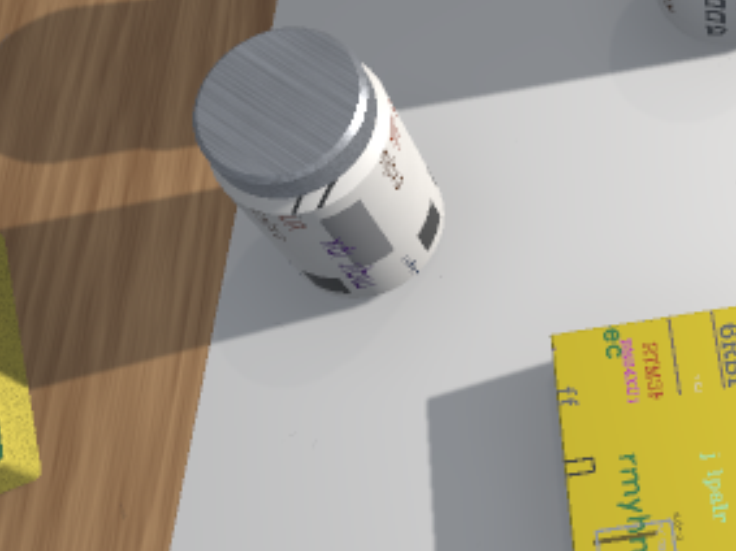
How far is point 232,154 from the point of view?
41.2cm

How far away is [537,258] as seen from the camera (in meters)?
0.485

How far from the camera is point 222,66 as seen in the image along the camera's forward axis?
1.397 feet

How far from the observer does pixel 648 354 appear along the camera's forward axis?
43.0 cm

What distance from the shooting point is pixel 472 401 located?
472 millimetres

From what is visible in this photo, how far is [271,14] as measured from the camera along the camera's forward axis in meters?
0.559

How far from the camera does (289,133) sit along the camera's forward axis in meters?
0.409

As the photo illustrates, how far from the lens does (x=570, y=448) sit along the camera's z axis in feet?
1.401
